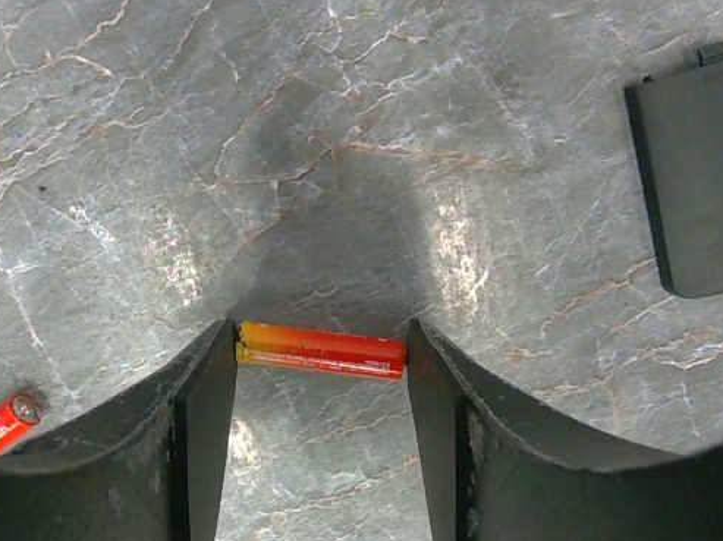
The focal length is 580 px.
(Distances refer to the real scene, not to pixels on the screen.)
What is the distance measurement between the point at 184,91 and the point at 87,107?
25mm

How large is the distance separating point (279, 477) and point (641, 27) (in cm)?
15.0

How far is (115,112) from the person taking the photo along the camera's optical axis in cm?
14.0

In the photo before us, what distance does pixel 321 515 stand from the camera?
0.534ft

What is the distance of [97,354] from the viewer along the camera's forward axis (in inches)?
5.94

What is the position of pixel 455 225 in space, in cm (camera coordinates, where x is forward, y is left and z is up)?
(14.9, -2.4, 1.2)

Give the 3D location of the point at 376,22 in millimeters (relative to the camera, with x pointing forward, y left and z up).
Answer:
(139, -3, 60)

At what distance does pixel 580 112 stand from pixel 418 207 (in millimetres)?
46

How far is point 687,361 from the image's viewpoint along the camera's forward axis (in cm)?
15.9

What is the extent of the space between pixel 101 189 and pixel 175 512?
9.0 centimetres

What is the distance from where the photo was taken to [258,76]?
0.458 feet

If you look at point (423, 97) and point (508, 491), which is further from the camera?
point (423, 97)

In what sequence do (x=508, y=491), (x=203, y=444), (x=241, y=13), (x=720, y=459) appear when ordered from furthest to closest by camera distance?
(x=241, y=13) → (x=203, y=444) → (x=508, y=491) → (x=720, y=459)

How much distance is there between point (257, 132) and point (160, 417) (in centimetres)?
8.0

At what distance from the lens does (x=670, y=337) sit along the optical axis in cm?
15.7

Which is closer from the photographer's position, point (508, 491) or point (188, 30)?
point (508, 491)

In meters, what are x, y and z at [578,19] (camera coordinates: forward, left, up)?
(0.141, -0.053, 0.061)

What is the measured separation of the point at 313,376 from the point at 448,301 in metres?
0.04

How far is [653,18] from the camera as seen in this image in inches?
5.58

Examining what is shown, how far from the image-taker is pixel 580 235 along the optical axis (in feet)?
0.49

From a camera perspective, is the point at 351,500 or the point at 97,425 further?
the point at 351,500

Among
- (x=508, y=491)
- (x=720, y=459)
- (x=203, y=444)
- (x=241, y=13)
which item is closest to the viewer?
(x=720, y=459)

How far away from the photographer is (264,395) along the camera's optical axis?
0.509ft
